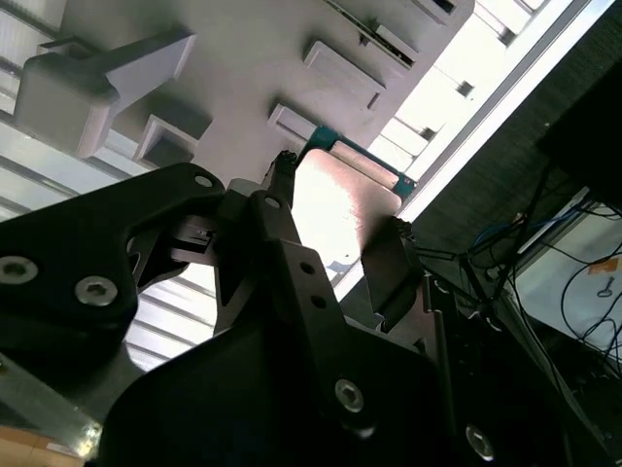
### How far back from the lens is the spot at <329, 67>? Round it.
Roughly 25 cm.

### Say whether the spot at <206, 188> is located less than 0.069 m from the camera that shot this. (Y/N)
N.

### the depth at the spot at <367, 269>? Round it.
Roughly 15 cm.

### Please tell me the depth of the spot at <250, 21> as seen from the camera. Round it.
Roughly 25 cm.

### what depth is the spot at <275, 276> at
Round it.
Roughly 8 cm.

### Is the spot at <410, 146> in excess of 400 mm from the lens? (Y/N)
N.

